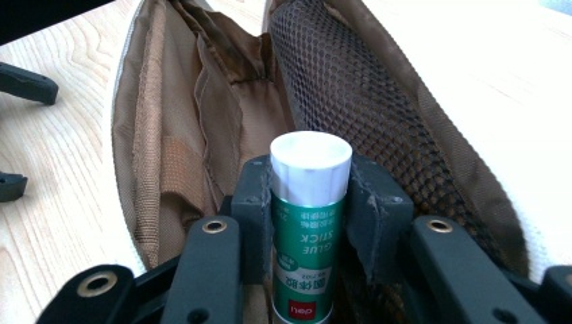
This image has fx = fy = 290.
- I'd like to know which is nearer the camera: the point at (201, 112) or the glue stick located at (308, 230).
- the glue stick located at (308, 230)
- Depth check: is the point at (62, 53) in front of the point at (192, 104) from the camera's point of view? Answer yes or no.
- no
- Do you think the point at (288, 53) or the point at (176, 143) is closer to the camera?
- the point at (176, 143)
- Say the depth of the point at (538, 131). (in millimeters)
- around 195 millimeters
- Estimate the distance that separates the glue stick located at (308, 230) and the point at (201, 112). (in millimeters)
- around 87 millimeters
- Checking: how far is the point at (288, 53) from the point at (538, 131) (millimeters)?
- around 178 millimeters
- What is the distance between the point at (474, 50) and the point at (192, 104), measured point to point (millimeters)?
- around 243 millimeters
